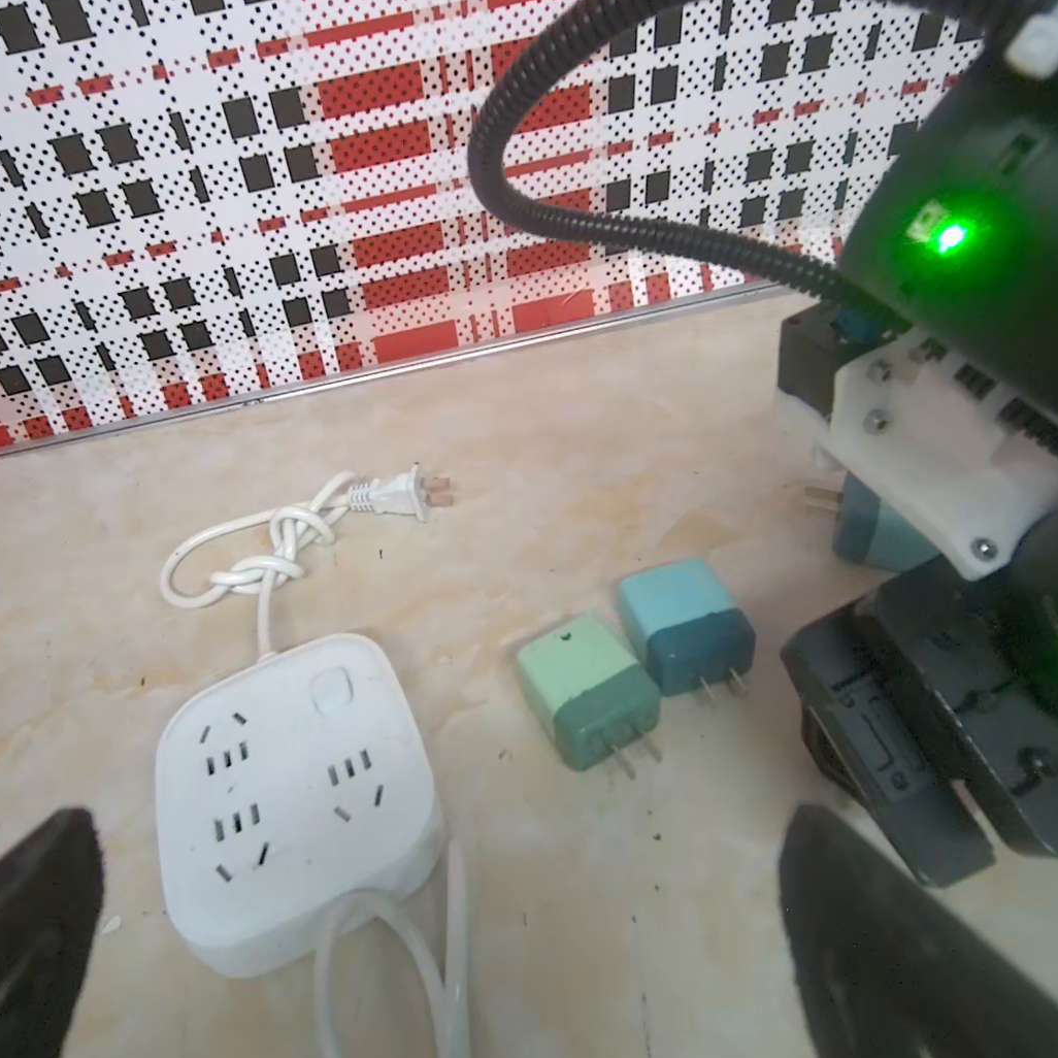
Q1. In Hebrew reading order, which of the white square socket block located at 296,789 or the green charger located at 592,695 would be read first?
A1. the green charger

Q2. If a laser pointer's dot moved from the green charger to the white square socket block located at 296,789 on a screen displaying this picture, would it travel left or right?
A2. left

